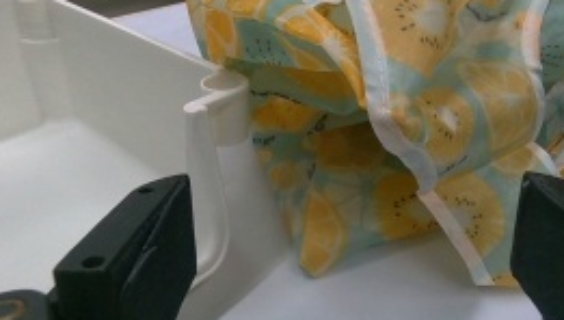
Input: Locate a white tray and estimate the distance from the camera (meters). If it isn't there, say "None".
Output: [212, 98], 0.18 meters
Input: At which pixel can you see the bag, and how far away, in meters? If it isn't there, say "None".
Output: [413, 55], 0.15 meters
